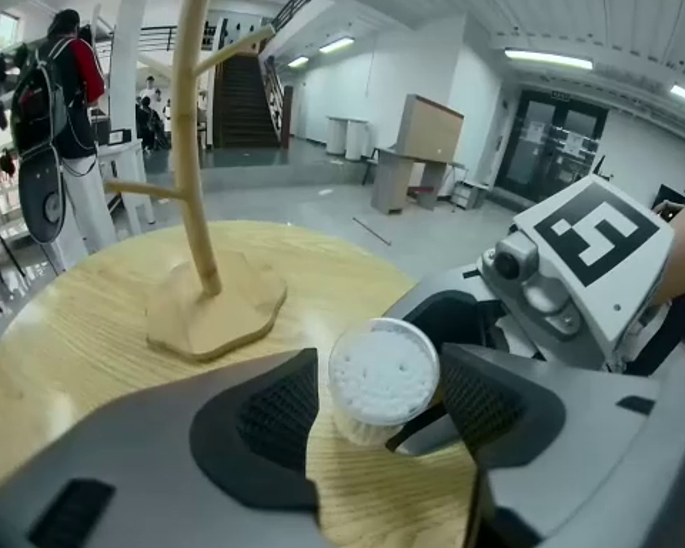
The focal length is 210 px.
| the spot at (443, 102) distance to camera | 2.24 m |
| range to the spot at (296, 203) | 2.45 m |
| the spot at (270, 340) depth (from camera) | 0.20 m |
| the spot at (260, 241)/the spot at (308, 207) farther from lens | The spot at (308, 207) |
